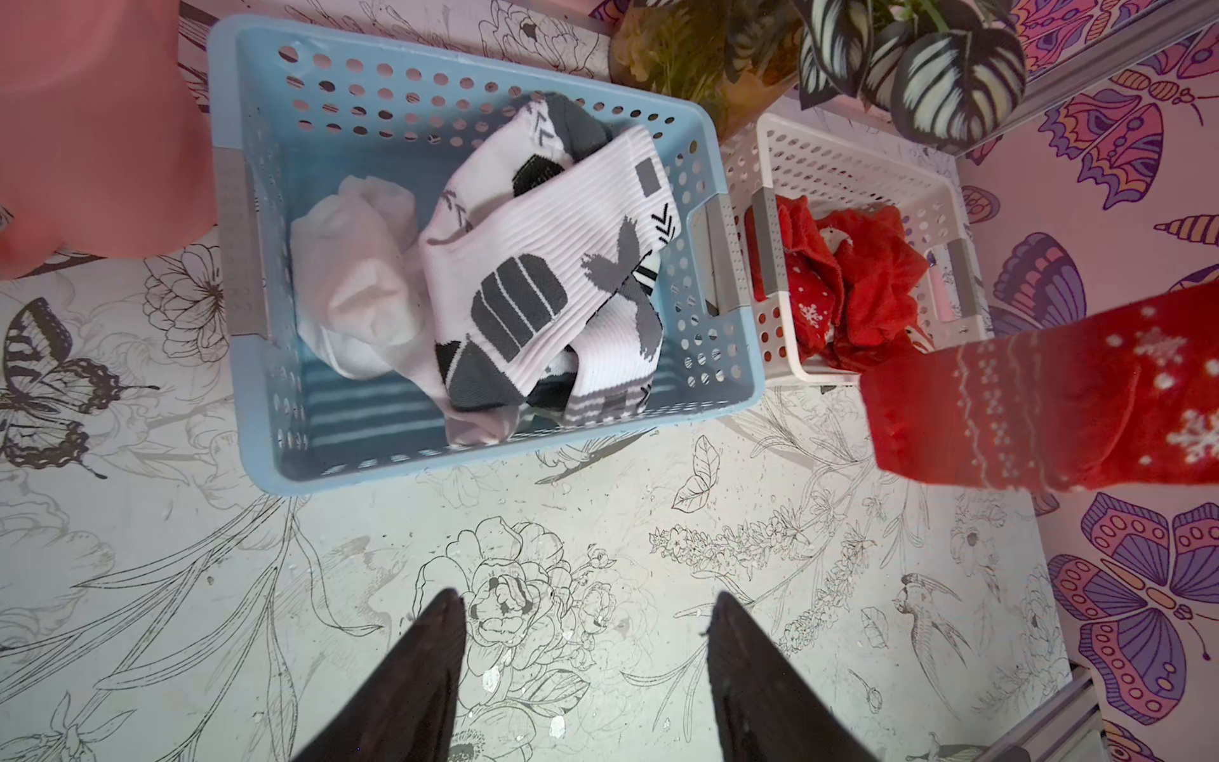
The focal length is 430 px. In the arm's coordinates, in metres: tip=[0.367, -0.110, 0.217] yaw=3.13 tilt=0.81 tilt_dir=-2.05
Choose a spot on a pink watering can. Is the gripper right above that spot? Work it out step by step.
Pink watering can: pixel (108, 183)
Spot straight below the gripper: (453, 528)
Gap right in the picture ~ -0.161 m
Gap up in the picture ~ 0.143 m
Picture right, in the arm's axes = (cos(yaw), sin(yaw)) = (cos(3.13), sin(3.13)) = (-1.000, 0.012)
Picture up, in the arm's axes = (-sin(yaw), cos(yaw)) = (-0.012, -1.000)
Move = gap right * picture right + gap up * picture up = -0.161 * (-1.000, 0.012) + 0.143 * (-0.012, -1.000) = (0.159, -0.145) m
New position = tip + move = (0.367, -0.110) + (0.159, -0.145) = (0.526, -0.255) m
Length of the move = sqrt(0.159**2 + (-0.145)**2) = 0.215 m
Lined up (within 0.02 m)? 0.215 >= 0.02, so no
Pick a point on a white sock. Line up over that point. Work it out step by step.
White sock: pixel (535, 268)
Spot straight below the gripper: (453, 528)
Gap right in the picture ~ 0.023 m
Gap up in the picture ~ 0.138 m
Picture right, in the arm's axes = (cos(yaw), sin(yaw)) = (cos(3.13), sin(3.13)) = (-1.000, 0.012)
Picture up, in the arm's axes = (-sin(yaw), cos(yaw)) = (-0.012, -1.000)
Move = gap right * picture right + gap up * picture up = 0.023 * (-1.000, 0.012) + 0.138 * (-0.012, -1.000) = (-0.025, -0.138) m
New position = tip + move = (0.367, -0.110) + (-0.025, -0.138) = (0.342, -0.248) m
Length of the move = sqrt((-0.025)**2 + (-0.138)**2) = 0.140 m
Lined up before moving (within 0.02 m)? 0.140 >= 0.02, so no
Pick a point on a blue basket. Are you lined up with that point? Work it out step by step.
Blue basket: pixel (332, 104)
Spot straight below the gripper: (453, 528)
Gap right in the picture ~ -0.090 m
Gap up in the picture ~ 0.228 m
Picture right, in the arm's axes = (cos(yaw), sin(yaw)) = (cos(3.13), sin(3.13)) = (-1.000, 0.012)
Picture up, in the arm's axes = (-sin(yaw), cos(yaw)) = (-0.012, -1.000)
Move = gap right * picture right + gap up * picture up = -0.090 * (-1.000, 0.012) + 0.228 * (-0.012, -1.000) = (0.087, -0.229) m
New position = tip + move = (0.367, -0.110) + (0.087, -0.229) = (0.454, -0.339) m
Length of the move = sqrt(0.087**2 + (-0.229)**2) = 0.245 m
Lined up (within 0.02 m)? 0.245 >= 0.02, so no
